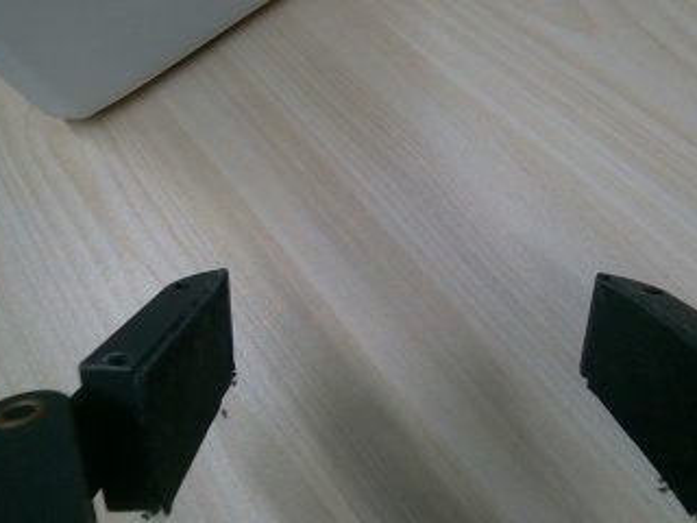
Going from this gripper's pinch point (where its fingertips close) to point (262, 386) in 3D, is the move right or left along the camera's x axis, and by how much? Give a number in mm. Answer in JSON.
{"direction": "left", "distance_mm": 36}

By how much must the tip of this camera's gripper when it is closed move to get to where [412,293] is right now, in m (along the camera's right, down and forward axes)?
(0.007, 0.003, 0.026)

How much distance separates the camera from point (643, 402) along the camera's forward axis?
0.08 metres

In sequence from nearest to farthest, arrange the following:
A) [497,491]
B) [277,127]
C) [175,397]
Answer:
[175,397], [497,491], [277,127]

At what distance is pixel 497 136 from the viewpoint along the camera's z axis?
6.06 inches

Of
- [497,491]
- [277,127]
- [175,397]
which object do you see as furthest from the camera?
[277,127]

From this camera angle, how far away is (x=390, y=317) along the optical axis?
13.7 centimetres

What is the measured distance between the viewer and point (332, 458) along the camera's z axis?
4.92 inches

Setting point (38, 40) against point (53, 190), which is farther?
point (53, 190)

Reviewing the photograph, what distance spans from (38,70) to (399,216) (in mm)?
114

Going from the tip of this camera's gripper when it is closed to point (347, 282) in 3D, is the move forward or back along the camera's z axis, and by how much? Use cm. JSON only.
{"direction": "forward", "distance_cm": 2.9}

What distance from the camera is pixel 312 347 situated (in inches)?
5.33

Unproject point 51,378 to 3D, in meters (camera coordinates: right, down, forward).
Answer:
(-0.086, 0.034, 0.138)

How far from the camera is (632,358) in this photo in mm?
81

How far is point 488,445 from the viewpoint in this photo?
0.12 metres

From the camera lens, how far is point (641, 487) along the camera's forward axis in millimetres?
117

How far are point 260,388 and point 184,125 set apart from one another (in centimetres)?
9.5

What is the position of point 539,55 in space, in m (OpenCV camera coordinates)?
(0.067, -0.072, 0.163)

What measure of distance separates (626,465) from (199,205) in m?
0.14

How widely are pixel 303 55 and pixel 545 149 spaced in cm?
9.1

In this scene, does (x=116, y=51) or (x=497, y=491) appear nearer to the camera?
(x=497, y=491)

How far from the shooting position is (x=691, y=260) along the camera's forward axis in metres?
0.14

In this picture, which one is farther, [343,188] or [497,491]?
[343,188]

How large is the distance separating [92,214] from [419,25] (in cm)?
13.1

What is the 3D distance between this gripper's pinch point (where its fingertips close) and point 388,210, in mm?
42

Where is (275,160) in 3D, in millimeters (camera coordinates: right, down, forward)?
(-24, -34, 157)
